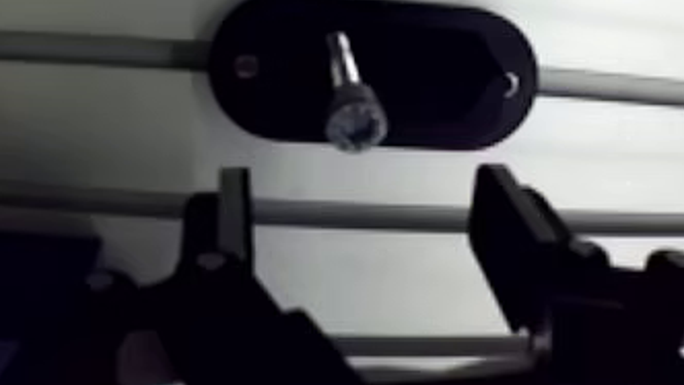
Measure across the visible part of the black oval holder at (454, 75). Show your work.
Real size ≈ 10.5 cm
Opposite edges: (207, 59), (537, 90)
Apparent size = √((537 - 207)² + (90 - 59)²) = 331 px
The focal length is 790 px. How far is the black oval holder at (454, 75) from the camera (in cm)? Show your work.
Depth = focal length × real size / apparent size = 790 × 10.5 / 331 = 25.1 cm
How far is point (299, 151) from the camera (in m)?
0.254
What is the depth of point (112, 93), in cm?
24.9
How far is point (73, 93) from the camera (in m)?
0.249
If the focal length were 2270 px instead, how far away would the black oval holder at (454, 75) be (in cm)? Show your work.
Depth = focal length × real size / apparent size = 2270 × 10.5 / 331 = 72.0 cm
